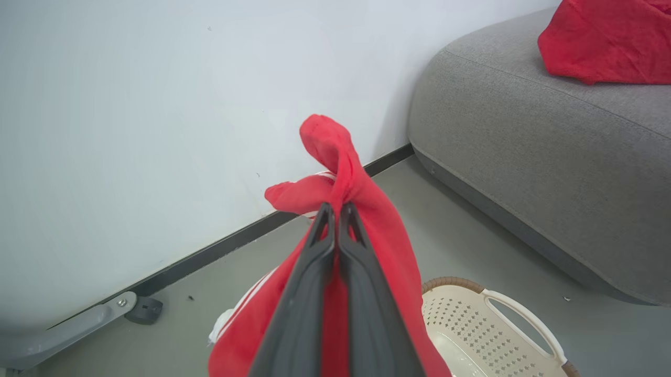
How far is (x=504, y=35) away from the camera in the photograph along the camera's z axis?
460 mm

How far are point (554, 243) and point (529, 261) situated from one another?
115mm

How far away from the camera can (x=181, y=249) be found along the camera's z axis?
51.0 cm

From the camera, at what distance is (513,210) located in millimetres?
469

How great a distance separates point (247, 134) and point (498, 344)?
518 mm

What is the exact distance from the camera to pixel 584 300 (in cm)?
47.0

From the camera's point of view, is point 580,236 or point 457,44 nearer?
point 580,236

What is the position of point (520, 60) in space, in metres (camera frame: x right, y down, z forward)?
(0.299, -0.228, 0.403)

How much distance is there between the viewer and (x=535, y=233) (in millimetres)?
458

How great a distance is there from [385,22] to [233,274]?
1.922 feet

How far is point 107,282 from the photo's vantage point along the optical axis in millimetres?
454

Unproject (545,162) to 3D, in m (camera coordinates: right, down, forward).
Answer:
(0.326, -0.059, 0.390)

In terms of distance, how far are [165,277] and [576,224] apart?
2.483 feet

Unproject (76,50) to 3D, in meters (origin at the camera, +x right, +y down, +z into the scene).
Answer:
(-0.295, -0.169, 0.265)

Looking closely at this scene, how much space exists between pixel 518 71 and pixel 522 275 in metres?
0.390

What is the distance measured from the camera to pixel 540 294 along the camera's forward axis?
0.485 m

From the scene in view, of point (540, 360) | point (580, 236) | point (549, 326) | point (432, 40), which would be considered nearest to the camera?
point (540, 360)

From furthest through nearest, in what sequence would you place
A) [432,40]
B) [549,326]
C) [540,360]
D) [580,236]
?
[432,40] → [549,326] → [580,236] → [540,360]

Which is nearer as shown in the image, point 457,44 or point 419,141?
point 457,44

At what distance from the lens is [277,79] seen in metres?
0.416

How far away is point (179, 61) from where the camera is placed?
328 mm

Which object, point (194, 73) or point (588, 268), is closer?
point (194, 73)

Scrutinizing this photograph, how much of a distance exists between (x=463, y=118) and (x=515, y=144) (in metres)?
0.103
